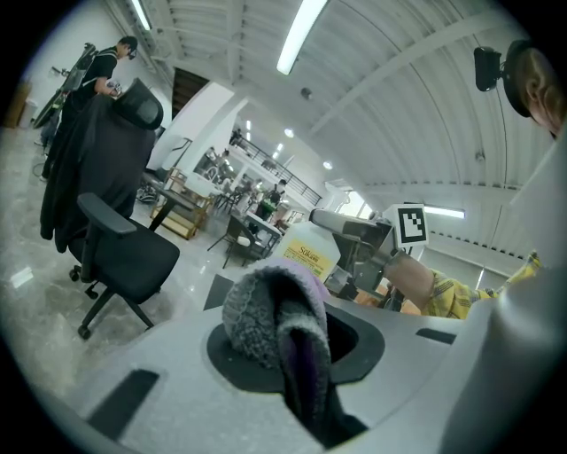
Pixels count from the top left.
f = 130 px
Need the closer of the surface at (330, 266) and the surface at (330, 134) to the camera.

The surface at (330, 266)

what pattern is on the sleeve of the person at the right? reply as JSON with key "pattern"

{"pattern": "plaid"}

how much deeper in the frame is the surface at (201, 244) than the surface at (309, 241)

1.67 meters

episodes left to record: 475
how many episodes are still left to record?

There are 475 episodes left to record.

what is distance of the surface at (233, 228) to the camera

1.77 meters

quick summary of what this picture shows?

A tilted fisheye view of a bright indoor workspace with a black office chair on the left, a fuzzy grey and purple item up close, and people in the room.

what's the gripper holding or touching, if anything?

a fuzzy grey and purple fabric item

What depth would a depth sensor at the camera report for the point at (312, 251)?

0.20 meters

